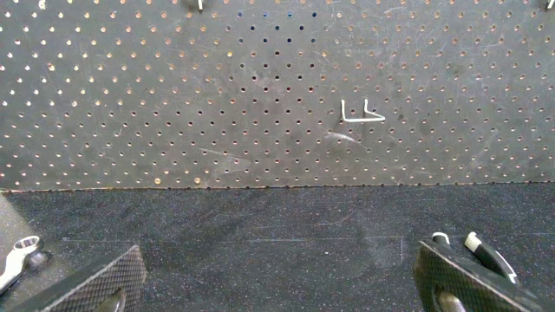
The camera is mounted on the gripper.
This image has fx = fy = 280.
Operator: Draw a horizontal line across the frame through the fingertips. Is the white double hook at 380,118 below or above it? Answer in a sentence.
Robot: In the frame, the white double hook at 380,118 is above the fingertips.
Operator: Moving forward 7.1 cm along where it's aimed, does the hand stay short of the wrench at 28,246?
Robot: Yes
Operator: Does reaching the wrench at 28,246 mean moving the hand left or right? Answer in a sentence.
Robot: To bring the tool in line with the wrench at 28,246, nudge it left.
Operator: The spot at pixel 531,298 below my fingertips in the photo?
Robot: Yes.
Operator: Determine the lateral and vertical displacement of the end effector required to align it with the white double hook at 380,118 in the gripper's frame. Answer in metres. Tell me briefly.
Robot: Move the gripper 0.113 m right and 0.035 m down.
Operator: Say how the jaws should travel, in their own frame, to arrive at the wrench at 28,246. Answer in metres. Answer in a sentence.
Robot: The gripper should go 0.251 m left, 0.130 m down and 0.122 m forward.
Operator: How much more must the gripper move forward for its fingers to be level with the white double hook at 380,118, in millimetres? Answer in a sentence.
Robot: Measured along the approach axis, the fingertips are short of the white double hook at 380,118 by 259 mm.
